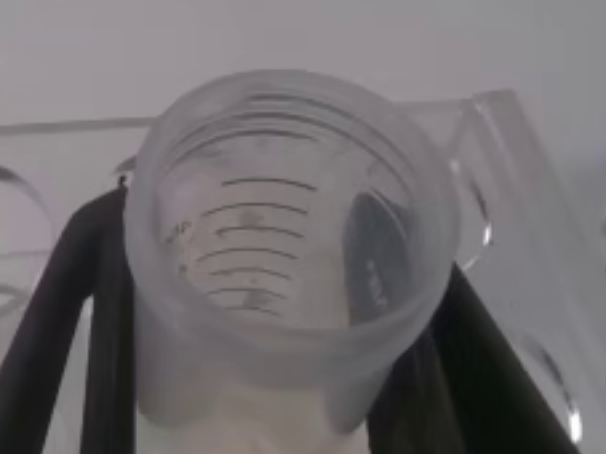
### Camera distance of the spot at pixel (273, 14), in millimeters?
Around 268 mm

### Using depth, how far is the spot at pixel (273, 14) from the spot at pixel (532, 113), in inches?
Around 3.2 in

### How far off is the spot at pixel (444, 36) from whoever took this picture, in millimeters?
Around 278 mm

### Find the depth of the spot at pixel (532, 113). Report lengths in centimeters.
Around 26.7 cm

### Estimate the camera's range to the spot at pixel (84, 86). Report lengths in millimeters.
Around 234 mm

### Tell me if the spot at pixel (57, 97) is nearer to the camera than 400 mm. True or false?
True

